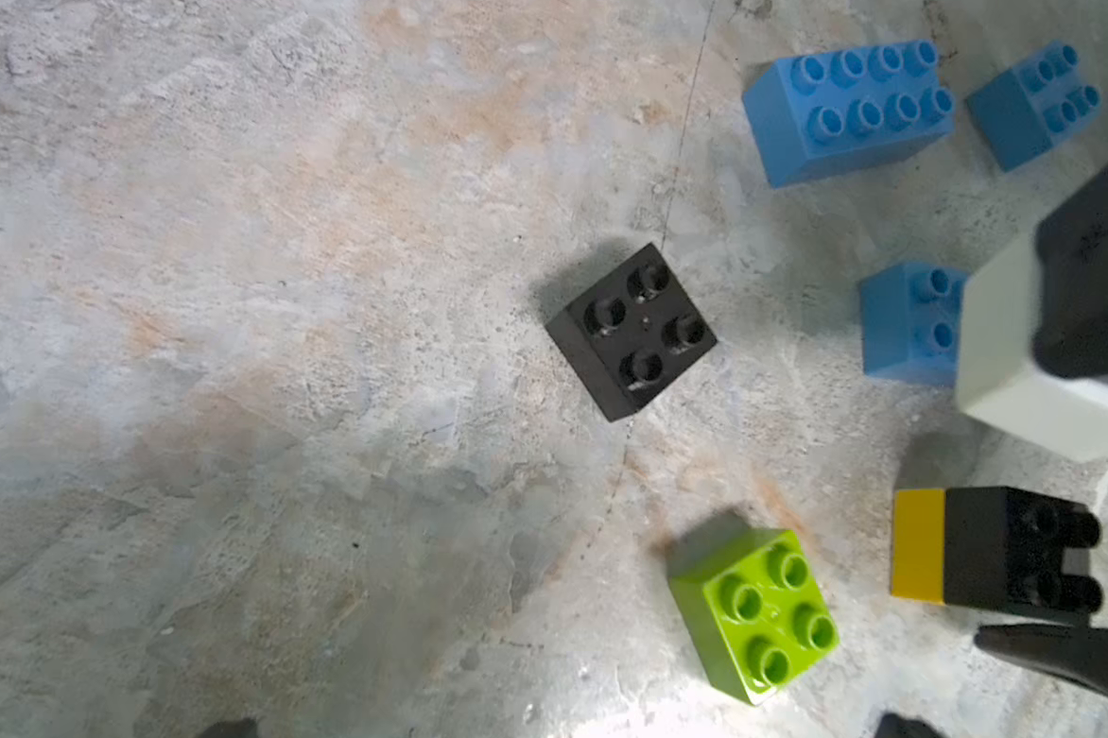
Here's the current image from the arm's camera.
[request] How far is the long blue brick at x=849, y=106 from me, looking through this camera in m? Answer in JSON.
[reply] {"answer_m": 0.201}
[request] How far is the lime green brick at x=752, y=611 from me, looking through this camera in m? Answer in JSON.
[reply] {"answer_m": 0.160}
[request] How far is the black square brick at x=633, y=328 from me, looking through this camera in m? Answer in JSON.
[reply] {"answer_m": 0.166}
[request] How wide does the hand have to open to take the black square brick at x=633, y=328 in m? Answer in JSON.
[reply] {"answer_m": 0.036}
